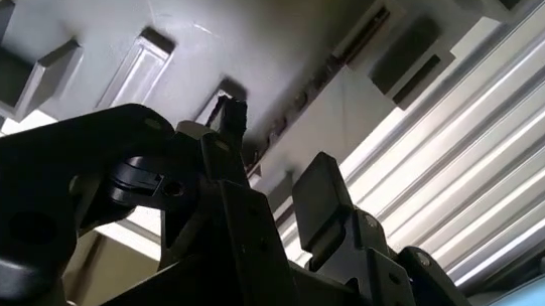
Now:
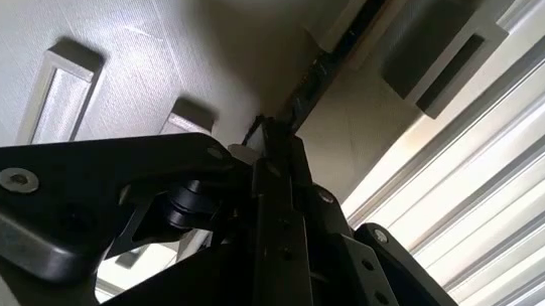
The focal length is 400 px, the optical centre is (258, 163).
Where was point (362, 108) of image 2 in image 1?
[354, 99]
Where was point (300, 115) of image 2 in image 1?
[309, 100]
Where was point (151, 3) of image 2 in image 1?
[215, 10]
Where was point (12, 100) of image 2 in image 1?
[101, 69]
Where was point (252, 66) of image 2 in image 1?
[279, 62]
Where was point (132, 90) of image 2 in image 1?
[191, 70]
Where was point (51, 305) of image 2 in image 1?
on the gripper
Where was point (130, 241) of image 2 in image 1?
on the gripper
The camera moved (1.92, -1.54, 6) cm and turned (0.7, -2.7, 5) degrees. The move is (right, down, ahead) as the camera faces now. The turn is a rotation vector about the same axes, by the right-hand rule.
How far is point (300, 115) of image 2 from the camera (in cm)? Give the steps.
In image 1: (309, 100)
Lens distortion: small
With the camera's turn undone = (309, 100) rotated by (-0.7, 2.7, -5) degrees = (323, 100)
Parallax in x = 323 - 300 = 23 px
Pixels from centre = 323 - 258 = 65 px
Depth = (focal length * move right - pixels from centre * move ahead) / parallax = (400 * 1.92 - 65 * 6) / 23 = (768 - 390) / 23 = 378 / 23 = 16.4 cm
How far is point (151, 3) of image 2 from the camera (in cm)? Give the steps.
In image 1: (215, 10)
Lens distortion: small
With the camera's turn undone = (215, 10) rotated by (-0.7, 2.7, -5) degrees = (221, 20)
Parallax in x = 221 - 151 = 70 px
Pixels from centre = 221 - 258 = -37 px
Depth = (focal length * move right - pixels from centre * move ahead) / parallax = (400 * 1.92 - (-37) * 6) / 70 = (768 - (-222)) / 70 = 990 / 70 = 14.1 cm
